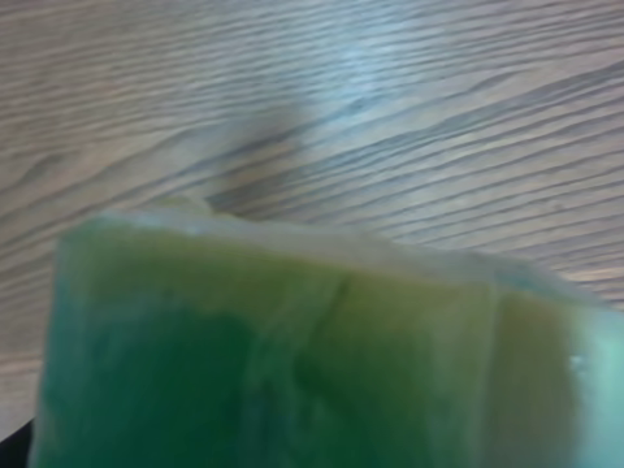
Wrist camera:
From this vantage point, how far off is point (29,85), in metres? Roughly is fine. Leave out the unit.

0.23

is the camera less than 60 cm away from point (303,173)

yes

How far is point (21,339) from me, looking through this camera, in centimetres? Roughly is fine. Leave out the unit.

26

